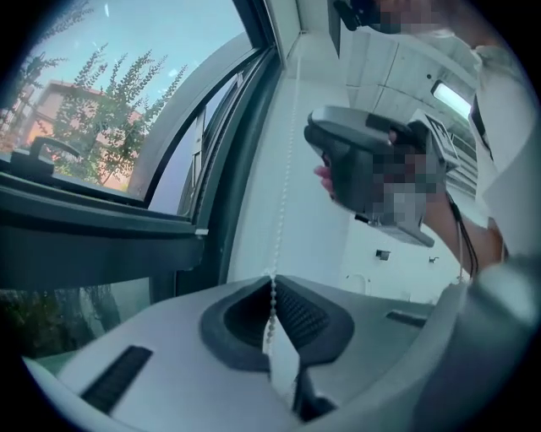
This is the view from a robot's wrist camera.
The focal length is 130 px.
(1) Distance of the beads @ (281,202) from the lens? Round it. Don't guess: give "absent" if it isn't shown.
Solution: 26 cm, roughly.
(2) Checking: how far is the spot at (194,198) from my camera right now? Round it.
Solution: Approximately 22 cm.
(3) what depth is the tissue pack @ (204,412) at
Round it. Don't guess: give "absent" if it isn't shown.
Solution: absent
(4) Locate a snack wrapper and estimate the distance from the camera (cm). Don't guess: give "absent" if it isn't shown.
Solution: absent
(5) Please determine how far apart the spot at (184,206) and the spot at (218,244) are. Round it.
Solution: Roughly 14 cm.
